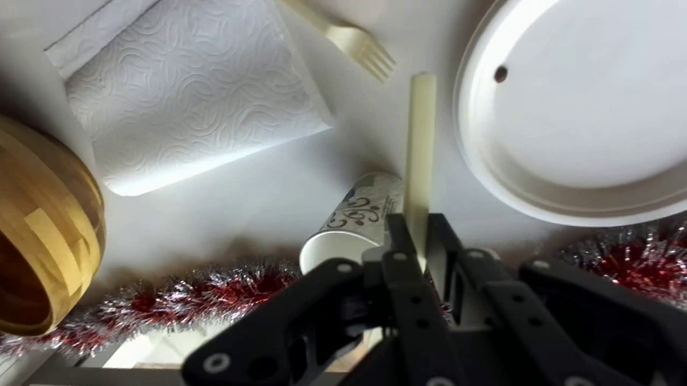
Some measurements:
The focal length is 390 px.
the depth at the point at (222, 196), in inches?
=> 19.0 inches
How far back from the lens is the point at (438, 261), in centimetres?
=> 14.9 centimetres
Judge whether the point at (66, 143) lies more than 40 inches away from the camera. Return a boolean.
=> False
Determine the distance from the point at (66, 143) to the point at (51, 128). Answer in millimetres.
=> 24 millimetres
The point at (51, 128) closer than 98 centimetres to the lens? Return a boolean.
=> True
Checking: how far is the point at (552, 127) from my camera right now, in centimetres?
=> 32.4 centimetres
